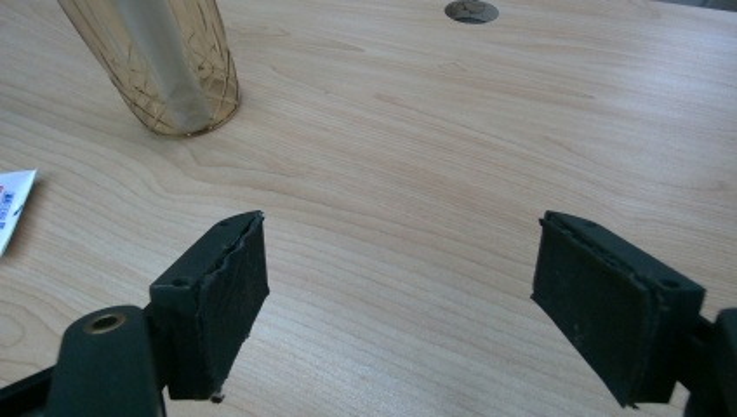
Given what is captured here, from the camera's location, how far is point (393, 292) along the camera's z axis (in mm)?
176

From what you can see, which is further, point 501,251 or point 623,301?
point 501,251

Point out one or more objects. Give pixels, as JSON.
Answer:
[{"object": "tube", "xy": [14, 204]}]

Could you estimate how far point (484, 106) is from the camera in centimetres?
25.9

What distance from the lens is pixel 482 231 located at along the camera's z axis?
0.20 meters

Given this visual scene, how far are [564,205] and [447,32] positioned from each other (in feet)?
0.65

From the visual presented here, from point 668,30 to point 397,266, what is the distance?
32.9 cm

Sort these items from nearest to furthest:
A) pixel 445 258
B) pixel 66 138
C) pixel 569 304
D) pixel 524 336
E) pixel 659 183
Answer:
pixel 569 304
pixel 524 336
pixel 445 258
pixel 659 183
pixel 66 138

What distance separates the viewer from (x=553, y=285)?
0.09m

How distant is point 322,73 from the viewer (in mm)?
289

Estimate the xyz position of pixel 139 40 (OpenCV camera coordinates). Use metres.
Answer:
(-0.120, -0.088, 0.198)

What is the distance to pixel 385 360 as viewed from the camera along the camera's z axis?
0.16 meters

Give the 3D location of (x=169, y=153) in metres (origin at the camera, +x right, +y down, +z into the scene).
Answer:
(-0.125, -0.034, 0.238)

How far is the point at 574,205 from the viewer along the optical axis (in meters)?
0.20

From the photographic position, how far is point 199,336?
0.07 meters

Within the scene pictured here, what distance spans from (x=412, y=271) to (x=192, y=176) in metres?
0.14

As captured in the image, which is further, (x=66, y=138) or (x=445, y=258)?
(x=66, y=138)

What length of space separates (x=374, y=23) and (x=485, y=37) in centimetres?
9.8
